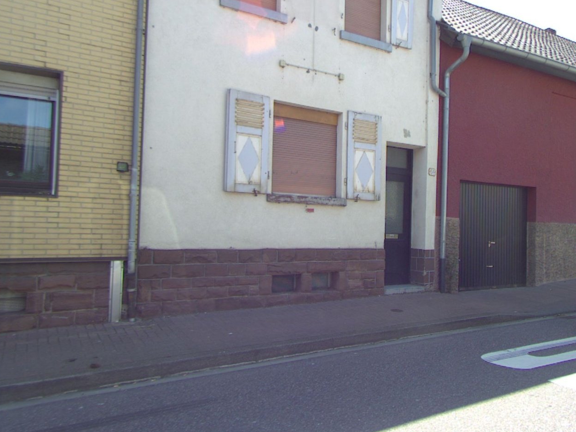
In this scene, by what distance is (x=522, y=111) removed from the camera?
32.3 feet

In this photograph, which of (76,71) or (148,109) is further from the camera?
(148,109)

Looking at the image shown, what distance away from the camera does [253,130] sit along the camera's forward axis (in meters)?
6.74

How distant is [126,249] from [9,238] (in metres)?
1.27

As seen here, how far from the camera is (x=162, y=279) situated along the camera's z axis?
609 centimetres

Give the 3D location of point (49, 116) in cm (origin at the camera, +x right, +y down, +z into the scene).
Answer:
(-297, -120, 569)

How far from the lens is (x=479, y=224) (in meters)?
9.54

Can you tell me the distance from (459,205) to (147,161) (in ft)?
20.4

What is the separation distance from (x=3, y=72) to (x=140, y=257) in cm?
266

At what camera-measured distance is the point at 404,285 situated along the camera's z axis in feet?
26.6

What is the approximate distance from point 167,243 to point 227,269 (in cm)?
94

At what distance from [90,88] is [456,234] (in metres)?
6.84

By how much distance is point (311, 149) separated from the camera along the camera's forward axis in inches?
294

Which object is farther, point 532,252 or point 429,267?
point 532,252

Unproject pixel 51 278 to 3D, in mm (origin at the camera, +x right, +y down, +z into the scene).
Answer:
(-2804, 712, 5475)

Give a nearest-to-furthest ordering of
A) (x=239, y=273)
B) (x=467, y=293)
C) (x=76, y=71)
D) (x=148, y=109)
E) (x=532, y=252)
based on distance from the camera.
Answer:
(x=76, y=71) < (x=148, y=109) < (x=239, y=273) < (x=467, y=293) < (x=532, y=252)

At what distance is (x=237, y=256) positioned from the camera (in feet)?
21.7

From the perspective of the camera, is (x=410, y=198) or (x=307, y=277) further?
(x=410, y=198)

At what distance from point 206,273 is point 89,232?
1.63 metres

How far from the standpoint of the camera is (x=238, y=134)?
261 inches

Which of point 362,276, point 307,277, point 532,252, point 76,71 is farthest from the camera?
point 532,252

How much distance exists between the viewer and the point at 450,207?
875 centimetres

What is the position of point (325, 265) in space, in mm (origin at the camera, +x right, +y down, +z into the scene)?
(611, 765, 7343)
